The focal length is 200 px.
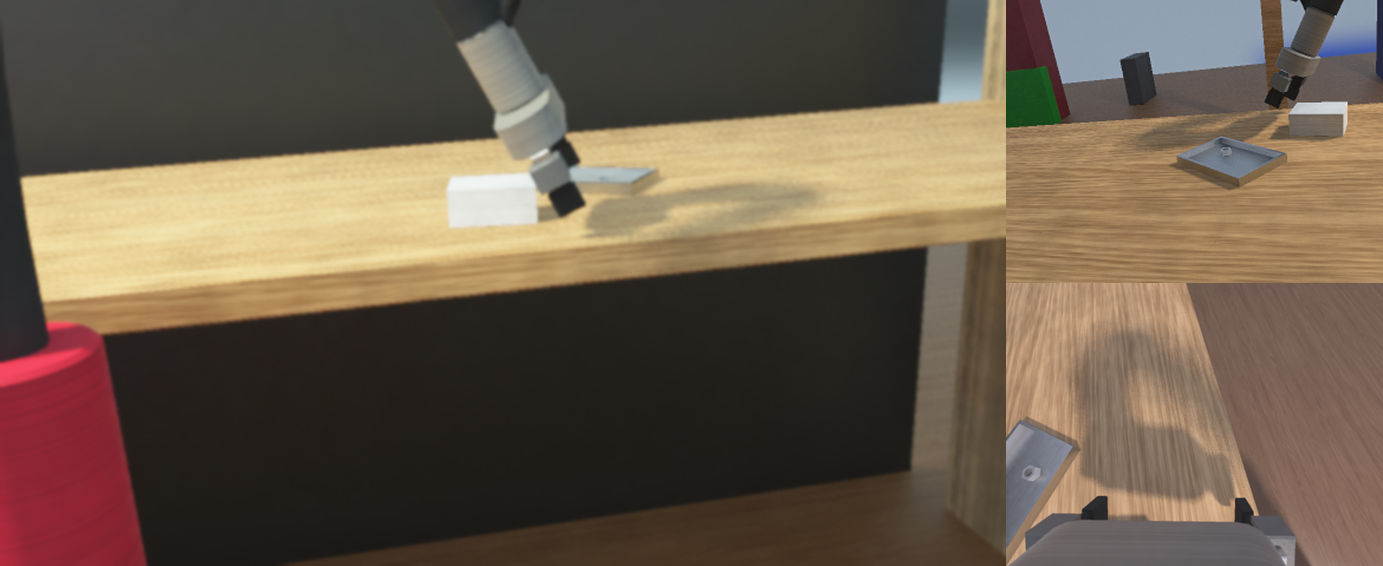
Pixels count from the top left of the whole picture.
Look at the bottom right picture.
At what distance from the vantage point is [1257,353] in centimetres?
102.8

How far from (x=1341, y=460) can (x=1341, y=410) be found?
21.5 cm

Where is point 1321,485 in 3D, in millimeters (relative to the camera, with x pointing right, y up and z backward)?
(469, -227, -756)

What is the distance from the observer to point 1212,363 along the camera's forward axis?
41.38 inches

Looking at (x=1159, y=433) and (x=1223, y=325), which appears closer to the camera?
(x=1159, y=433)

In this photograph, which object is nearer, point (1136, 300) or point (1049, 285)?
point (1136, 300)

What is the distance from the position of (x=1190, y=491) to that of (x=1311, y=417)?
2.796 ft

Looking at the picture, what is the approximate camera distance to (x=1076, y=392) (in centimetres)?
23.5

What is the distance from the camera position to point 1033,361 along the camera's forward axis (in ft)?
0.877

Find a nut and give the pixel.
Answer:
[1028,472]

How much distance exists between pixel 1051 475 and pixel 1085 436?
46 mm

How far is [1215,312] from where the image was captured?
1188 millimetres

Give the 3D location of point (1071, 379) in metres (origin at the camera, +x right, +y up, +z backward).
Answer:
(-0.146, 0.053, -0.243)

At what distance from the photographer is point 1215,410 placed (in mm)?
196

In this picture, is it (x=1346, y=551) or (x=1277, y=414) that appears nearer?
(x=1346, y=551)

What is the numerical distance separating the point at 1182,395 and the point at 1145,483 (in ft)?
0.302

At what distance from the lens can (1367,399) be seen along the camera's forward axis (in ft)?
2.783

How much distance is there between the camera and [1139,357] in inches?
9.41

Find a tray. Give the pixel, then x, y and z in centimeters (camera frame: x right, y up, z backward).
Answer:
(1024, 490), at (-16.1, -6.3, -19.4)
